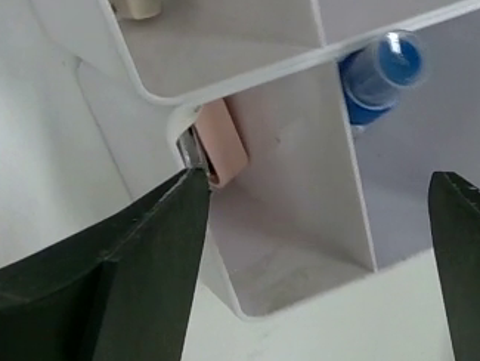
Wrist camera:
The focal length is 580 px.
Suppose the blue-capped bottle at pixel (381, 74) gets bumped rightward in the photo. Does that move it toward the centre?
[A] no
[B] yes
Answer: A
If the blue-capped bottle at pixel (381, 74) is towed to the left on screen, is it being pulled toward the pink eraser at pixel (222, 142)?
[A] no
[B] yes
Answer: B
In a coordinate system for this image where y increases upward, would the pink eraser at pixel (222, 142) get a lower y value than the blue-capped bottle at pixel (381, 74)?
[A] no
[B] yes
Answer: B
